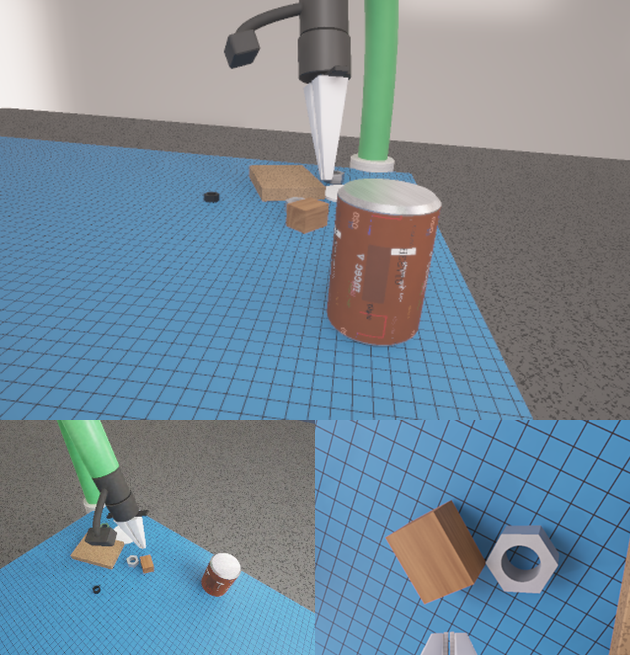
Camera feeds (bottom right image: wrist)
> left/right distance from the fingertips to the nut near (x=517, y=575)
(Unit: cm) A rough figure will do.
right: 4 cm
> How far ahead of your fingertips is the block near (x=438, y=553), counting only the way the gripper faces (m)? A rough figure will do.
0.03 m
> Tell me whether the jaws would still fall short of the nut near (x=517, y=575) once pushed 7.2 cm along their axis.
no
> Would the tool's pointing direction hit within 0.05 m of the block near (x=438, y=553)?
yes
